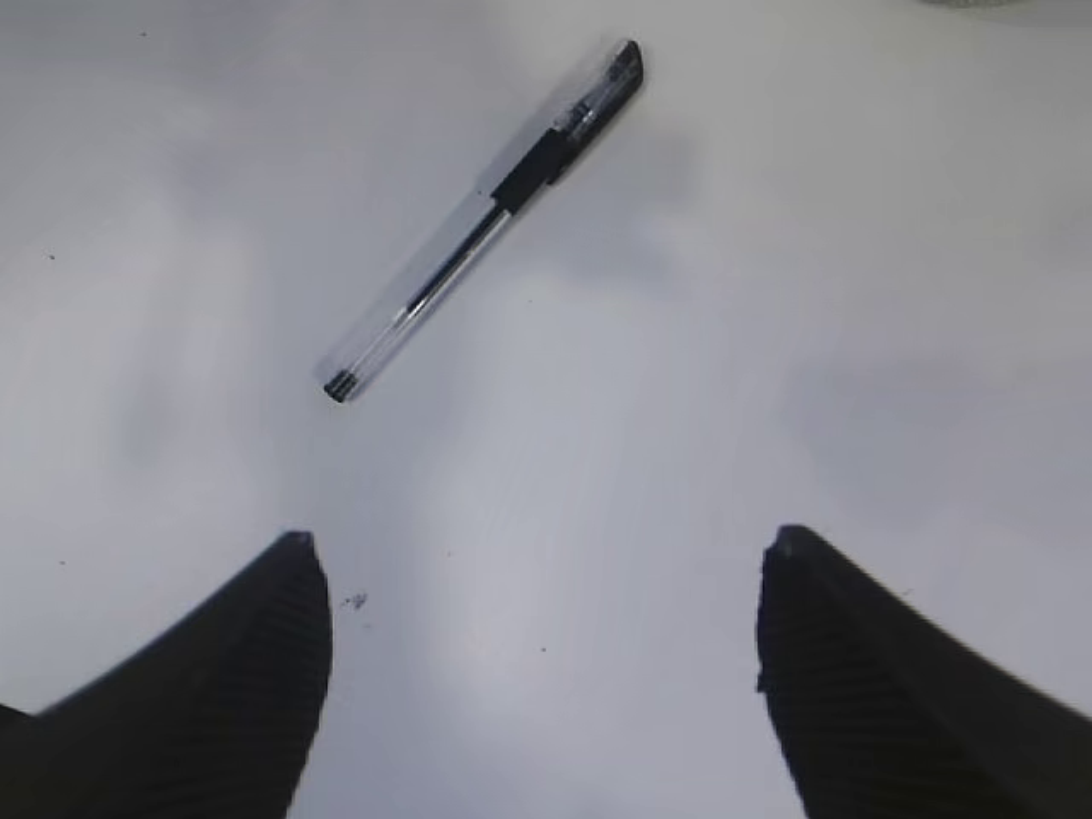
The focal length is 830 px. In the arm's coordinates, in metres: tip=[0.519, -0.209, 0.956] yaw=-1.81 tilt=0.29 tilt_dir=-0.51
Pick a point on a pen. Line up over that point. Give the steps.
Pen: pixel (616, 84)
Where the gripper would land: (494, 381)
Offset right in the picture ≈ 0.040 m
Offset up in the picture ≈ 0.096 m
Picture right, in the arm's axes = (cos(yaw), sin(yaw)) = (cos(-1.81), sin(-1.81)) = (-0.237, -0.972)
Picture up, in the arm's axes = (-sin(yaw), cos(yaw)) = (0.972, -0.237)
Move = offset right × picture right + offset up × picture up = 0.040 × (-0.237, -0.972) + 0.096 × (0.972, -0.237) = (0.084, -0.062) m
Goal = tip + move = (0.519, -0.209) + (0.084, -0.062) = (0.603, -0.271) m
Length of the move = √(0.084² + (-0.062)²) = 0.104 m
Lined up already (within 0.02 m)? 0.104 ≥ 0.02, so no
